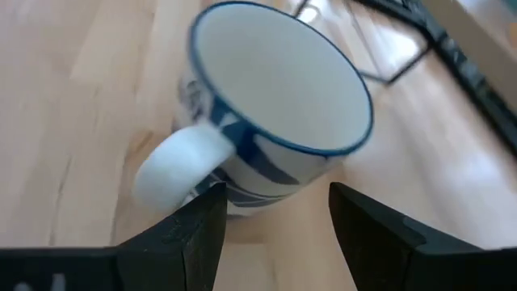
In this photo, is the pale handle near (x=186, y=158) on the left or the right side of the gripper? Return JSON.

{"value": "left"}

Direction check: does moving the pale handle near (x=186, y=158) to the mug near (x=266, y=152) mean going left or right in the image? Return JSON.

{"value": "right"}

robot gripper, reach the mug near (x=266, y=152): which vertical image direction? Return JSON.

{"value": "up"}

